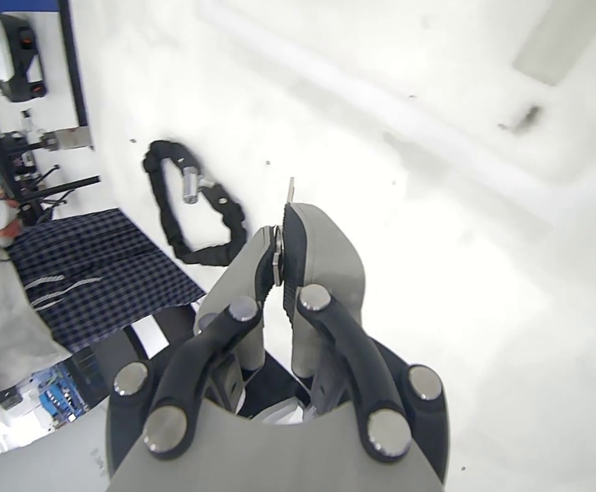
Operator: Please report the distance between the lens and the spot at pixel (95, 135).
Robot: ~56.5 centimetres
Operator: Which is at less depth: the spot at pixel (436, 28) or the spot at pixel (349, 300)?
Robot: the spot at pixel (349, 300)
Operator: Please report how much more distance separates the camera from the spot at pixel (509, 7) than from the spot at pixel (227, 419).
Robot: ~6.5 centimetres
Operator: Depth reading at the spot at pixel (550, 168)?
Robot: ~14.2 centimetres
Operator: Taking depth into account, what's the distance between the spot at pixel (557, 41) and the spot at pixel (436, 28)?
Robot: ~5.7 centimetres
Operator: For this image, is the spot at pixel (557, 41) less than 30 centimetres away from the camera? (Y/N)
Robot: Y
